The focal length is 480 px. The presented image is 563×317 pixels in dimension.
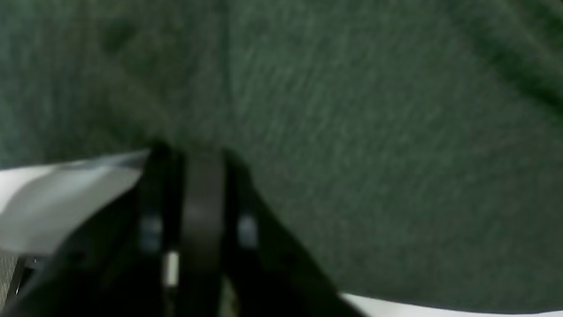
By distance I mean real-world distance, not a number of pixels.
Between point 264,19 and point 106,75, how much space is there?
0.05 meters

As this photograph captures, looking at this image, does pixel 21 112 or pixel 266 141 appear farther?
pixel 266 141

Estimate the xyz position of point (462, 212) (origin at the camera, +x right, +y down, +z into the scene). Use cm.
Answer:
(6.5, 2.1, 19.0)

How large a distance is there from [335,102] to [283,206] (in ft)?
0.12

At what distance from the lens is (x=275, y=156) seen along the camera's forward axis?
0.473 feet

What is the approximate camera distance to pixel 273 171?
144 millimetres

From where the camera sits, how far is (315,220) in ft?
0.51

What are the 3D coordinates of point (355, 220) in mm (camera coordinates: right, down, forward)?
(23, 21, 163)

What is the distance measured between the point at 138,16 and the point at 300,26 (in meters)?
0.05

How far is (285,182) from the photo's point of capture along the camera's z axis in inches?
5.79

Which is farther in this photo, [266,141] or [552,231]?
[552,231]

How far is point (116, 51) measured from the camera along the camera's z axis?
114mm

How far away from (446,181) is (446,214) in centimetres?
1.2

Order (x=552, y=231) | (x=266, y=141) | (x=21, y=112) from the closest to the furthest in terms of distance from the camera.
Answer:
(x=21, y=112) → (x=266, y=141) → (x=552, y=231)

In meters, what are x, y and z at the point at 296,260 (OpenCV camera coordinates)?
(0.002, 0.018, 0.084)

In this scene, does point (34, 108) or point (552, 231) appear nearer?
point (34, 108)

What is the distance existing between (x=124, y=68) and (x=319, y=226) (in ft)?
0.25

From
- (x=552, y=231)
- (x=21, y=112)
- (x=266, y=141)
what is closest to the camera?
(x=21, y=112)

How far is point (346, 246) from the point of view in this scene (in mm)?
163

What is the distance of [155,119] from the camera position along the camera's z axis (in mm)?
122

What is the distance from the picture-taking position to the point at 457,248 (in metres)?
0.19

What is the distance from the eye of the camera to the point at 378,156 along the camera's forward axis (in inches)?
6.51

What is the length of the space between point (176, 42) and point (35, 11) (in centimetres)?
3.5
